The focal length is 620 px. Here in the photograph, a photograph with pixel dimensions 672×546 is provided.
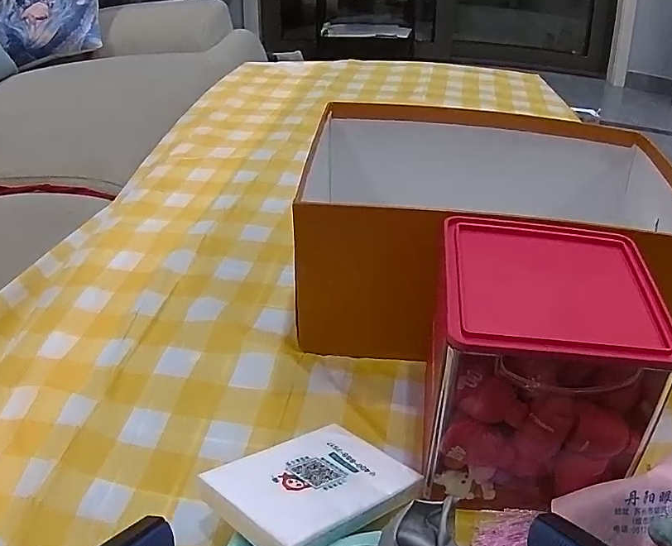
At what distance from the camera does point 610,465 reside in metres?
0.286

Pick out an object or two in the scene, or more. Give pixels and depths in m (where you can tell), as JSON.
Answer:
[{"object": "white card box", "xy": [311, 490], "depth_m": 0.278}, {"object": "red-lidded clear container", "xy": [554, 352]}, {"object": "yellow checked tablecloth", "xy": [80, 352], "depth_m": 0.419}, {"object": "pink pouch", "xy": [667, 495], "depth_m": 0.262}, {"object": "open orange box", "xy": [504, 206]}]

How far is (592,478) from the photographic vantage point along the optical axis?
11.46 inches

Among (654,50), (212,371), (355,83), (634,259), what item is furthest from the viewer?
(654,50)

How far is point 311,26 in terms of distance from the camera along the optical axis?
272.4cm

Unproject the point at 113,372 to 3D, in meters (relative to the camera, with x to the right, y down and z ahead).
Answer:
(-0.152, 0.064, 0.399)

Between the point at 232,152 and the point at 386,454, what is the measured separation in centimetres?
49.5

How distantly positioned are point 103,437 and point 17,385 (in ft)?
0.300

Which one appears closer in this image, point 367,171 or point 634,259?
point 634,259

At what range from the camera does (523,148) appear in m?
0.529

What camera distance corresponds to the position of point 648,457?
1.091 ft

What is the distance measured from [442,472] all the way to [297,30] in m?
2.738

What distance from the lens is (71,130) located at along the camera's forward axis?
0.849 m

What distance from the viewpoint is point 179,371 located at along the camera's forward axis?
40.2cm

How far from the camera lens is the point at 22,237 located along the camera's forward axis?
588 mm

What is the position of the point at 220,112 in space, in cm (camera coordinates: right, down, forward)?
(-16.2, -23.1, 85.1)

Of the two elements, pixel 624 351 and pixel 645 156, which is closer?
pixel 624 351

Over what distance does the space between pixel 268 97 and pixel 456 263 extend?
2.246ft
